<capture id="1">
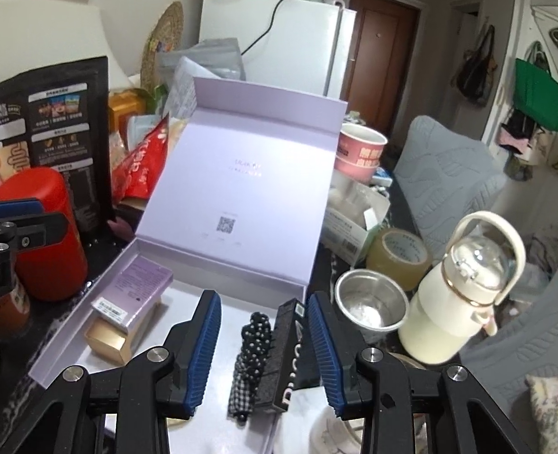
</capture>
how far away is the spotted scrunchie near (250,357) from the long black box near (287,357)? ~4.1 centimetres
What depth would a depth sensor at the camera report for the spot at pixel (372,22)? ~283.5 centimetres
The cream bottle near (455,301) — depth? ~25.7 centimetres
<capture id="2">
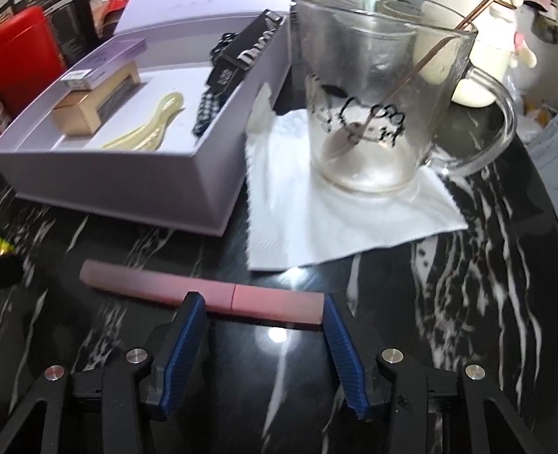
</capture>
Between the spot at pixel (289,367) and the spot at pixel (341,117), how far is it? ~11.4 centimetres
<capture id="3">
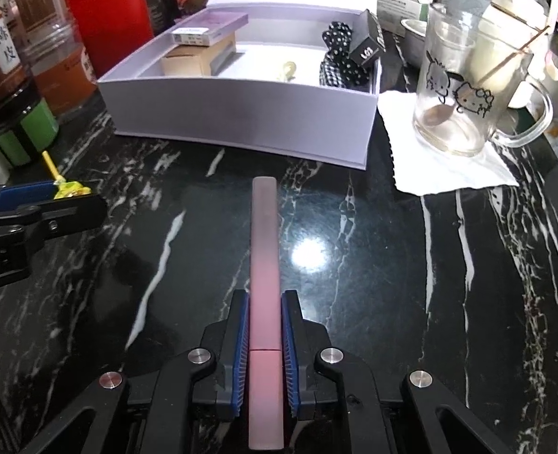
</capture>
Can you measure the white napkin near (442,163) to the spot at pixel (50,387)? ~30.6 centimetres
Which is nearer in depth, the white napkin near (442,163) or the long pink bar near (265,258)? the long pink bar
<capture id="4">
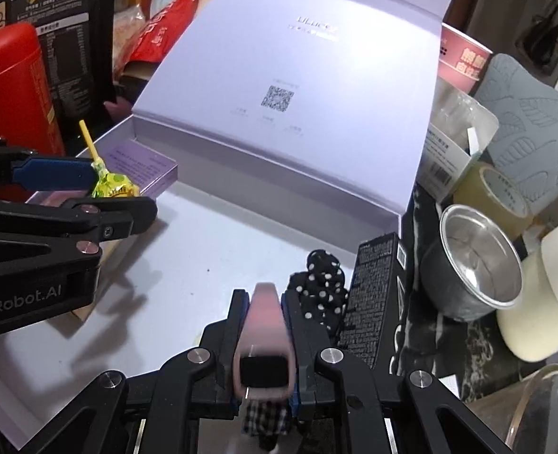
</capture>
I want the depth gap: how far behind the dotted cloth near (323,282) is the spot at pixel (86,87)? ~8.6 centimetres
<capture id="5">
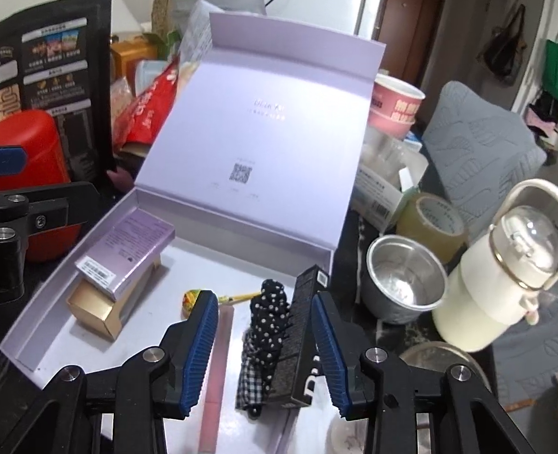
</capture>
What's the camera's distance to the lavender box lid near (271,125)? ~30.0 centimetres
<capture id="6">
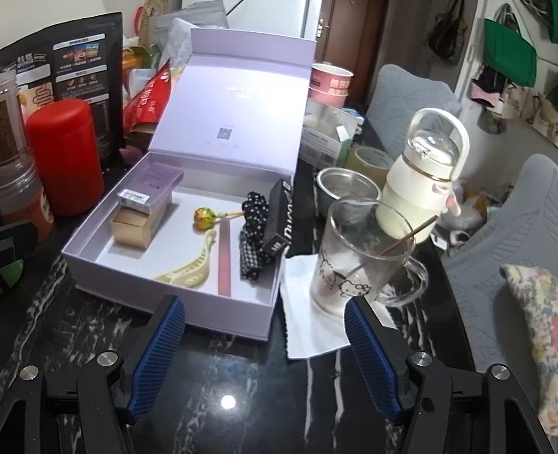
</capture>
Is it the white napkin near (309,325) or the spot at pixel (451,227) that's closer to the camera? the white napkin near (309,325)
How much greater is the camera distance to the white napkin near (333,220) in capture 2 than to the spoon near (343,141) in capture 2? ~2.4 centimetres
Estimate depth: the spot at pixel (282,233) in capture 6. ~28.2 centimetres
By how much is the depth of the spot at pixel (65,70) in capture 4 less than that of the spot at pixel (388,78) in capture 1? 301.6 centimetres
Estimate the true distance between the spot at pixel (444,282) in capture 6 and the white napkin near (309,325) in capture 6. ~22.1 centimetres
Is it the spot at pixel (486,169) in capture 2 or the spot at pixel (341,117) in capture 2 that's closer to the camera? the spot at pixel (341,117) in capture 2
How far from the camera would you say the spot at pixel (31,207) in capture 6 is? ~25.8 centimetres
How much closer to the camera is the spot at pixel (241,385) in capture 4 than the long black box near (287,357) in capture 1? 16.4 centimetres
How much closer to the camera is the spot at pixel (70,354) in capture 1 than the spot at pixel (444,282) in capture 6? 14.2 centimetres
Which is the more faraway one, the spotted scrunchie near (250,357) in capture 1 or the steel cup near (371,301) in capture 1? the steel cup
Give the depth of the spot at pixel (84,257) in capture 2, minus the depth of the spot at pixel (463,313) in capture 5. -8.3 centimetres
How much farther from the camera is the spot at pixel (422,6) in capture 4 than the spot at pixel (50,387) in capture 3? 9.4 centimetres
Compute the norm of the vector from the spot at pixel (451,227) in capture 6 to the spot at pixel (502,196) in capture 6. ~44.9 centimetres
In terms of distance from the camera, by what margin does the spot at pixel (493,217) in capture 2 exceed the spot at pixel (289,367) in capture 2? ~3.9 centimetres
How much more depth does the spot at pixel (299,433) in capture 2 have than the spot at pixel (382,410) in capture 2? ~3.6 centimetres
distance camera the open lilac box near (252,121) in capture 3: ~18.9 centimetres
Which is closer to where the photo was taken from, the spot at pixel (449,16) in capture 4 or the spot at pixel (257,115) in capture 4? the spot at pixel (257,115) in capture 4
